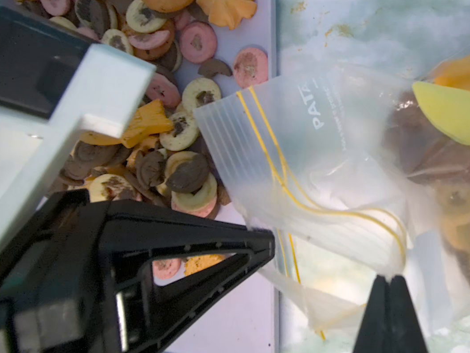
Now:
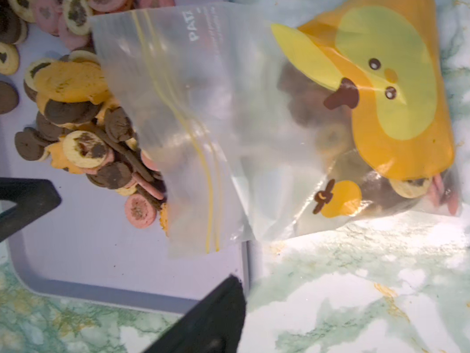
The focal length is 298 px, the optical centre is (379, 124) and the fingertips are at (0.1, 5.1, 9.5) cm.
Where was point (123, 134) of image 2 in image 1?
[155, 179]
